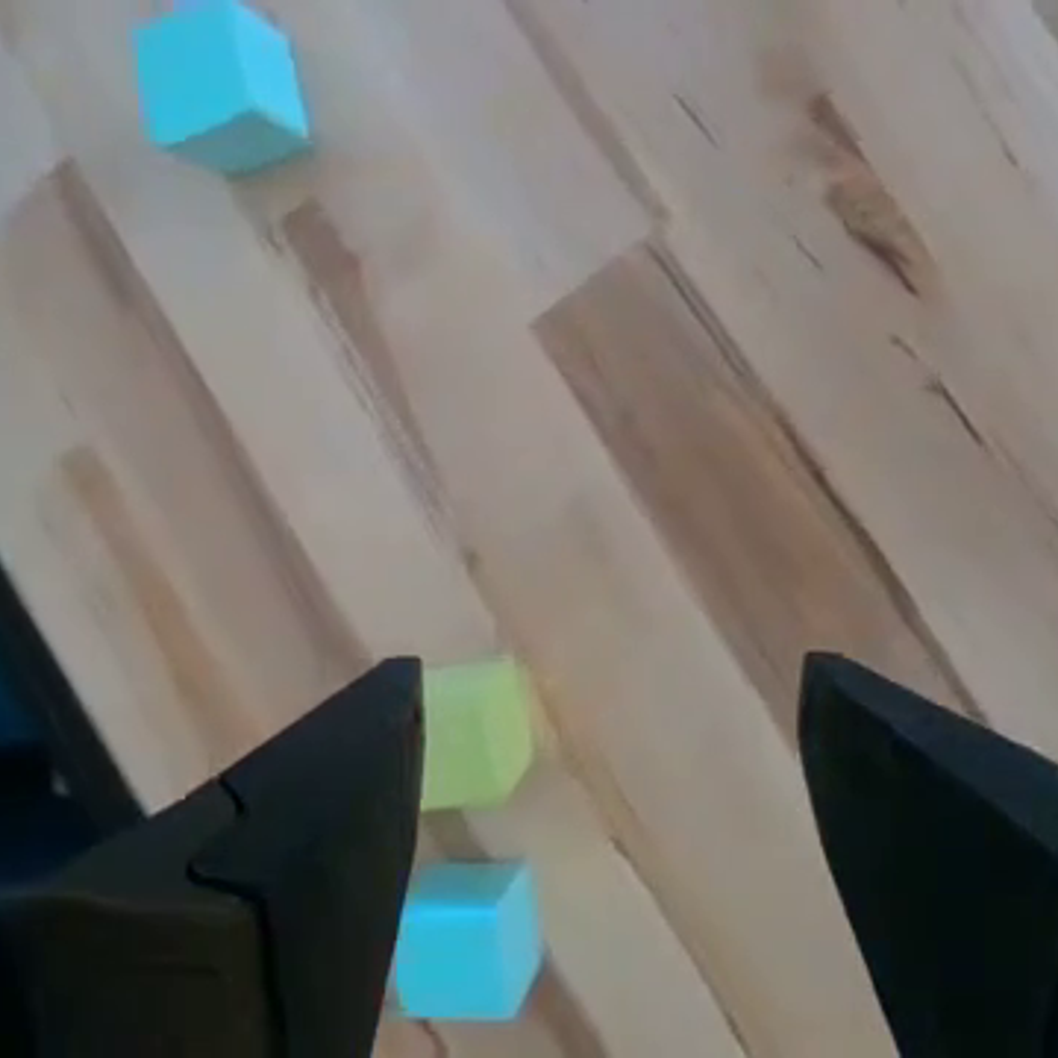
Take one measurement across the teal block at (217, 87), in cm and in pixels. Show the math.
Real span ≈ 4.0 cm
Endpoints: (142, 107), (296, 68)
Span in pixels = sqrt((296 - 142)^2 + (107 - 68)^2) = 159 px
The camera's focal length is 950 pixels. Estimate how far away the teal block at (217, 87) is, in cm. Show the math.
Distance from the camera = focal length * real span / span in pixels = 950 * 4.0 / 159 = 23.9 cm
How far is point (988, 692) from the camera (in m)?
0.225
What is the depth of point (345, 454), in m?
0.263
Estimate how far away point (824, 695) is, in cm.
9.7
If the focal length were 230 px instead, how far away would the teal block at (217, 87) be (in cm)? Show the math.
Distance from the camera = focal length * real span / span in pixels = 230 * 4.0 / 159 = 5.8 cm
